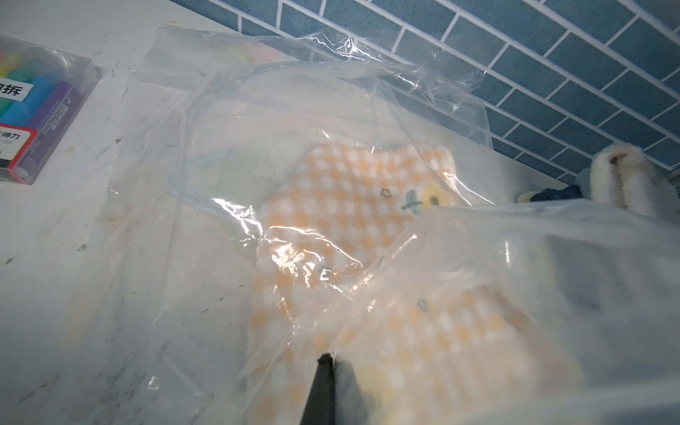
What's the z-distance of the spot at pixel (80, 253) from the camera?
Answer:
17.1 centimetres
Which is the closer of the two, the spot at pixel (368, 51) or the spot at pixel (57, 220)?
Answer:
The spot at pixel (57, 220)
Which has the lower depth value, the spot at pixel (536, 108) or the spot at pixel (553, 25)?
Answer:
The spot at pixel (553, 25)
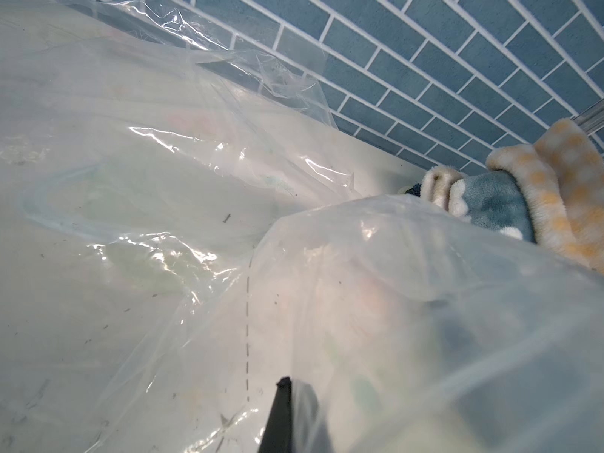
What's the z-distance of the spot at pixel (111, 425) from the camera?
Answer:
16.3 centimetres
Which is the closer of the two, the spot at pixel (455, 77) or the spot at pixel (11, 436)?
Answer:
The spot at pixel (11, 436)
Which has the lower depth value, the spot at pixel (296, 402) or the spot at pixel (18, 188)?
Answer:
The spot at pixel (296, 402)
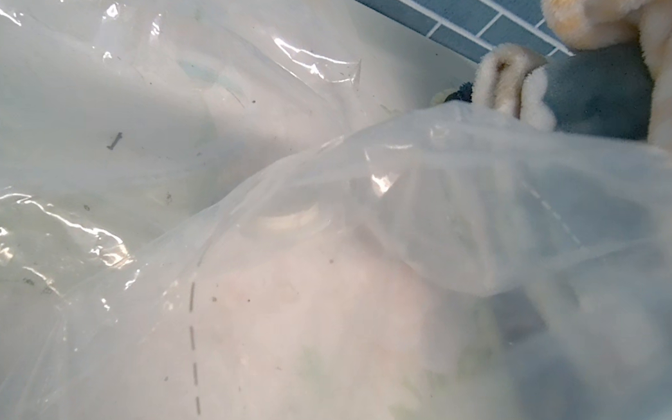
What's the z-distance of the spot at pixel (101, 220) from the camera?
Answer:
20.5 centimetres
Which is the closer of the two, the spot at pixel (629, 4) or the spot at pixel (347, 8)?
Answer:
The spot at pixel (629, 4)
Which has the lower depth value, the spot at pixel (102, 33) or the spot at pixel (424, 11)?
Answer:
The spot at pixel (102, 33)
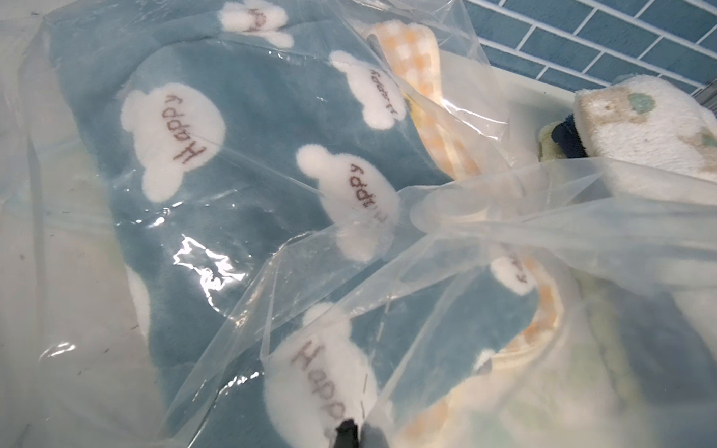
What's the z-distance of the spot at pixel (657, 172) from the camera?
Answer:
26.7 centimetres
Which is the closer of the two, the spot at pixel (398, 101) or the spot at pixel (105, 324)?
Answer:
The spot at pixel (105, 324)
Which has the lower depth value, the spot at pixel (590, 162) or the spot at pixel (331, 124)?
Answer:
The spot at pixel (331, 124)
